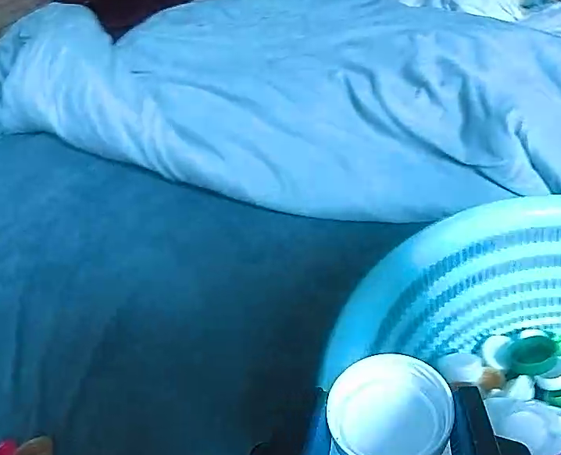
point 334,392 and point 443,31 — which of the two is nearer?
point 334,392

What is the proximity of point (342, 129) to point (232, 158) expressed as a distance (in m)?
0.14

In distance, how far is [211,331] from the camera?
1.446 ft

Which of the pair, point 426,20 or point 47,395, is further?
point 426,20

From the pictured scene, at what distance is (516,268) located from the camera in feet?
1.13

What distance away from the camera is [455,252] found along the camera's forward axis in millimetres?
328

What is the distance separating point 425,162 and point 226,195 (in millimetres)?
251

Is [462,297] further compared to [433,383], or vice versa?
[462,297]

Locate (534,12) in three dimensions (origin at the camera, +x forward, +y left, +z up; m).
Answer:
(0.846, -0.507, 0.479)

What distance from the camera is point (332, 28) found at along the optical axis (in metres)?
0.93

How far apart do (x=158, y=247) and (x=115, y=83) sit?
34.1cm

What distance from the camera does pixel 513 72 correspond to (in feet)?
1.82

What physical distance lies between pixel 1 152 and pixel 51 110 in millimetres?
280

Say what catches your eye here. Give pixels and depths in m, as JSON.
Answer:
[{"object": "rumpled pale duvet", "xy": [351, 97], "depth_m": 0.637}, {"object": "light blue basket", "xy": [548, 230], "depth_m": 0.334}, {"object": "large white cap", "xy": [390, 418], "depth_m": 0.105}]

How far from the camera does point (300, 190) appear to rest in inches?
22.61

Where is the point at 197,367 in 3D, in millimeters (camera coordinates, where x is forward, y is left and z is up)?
(406, 76, -120)

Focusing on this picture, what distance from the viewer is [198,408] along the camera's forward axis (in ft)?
1.21

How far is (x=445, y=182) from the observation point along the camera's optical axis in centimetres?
52.2
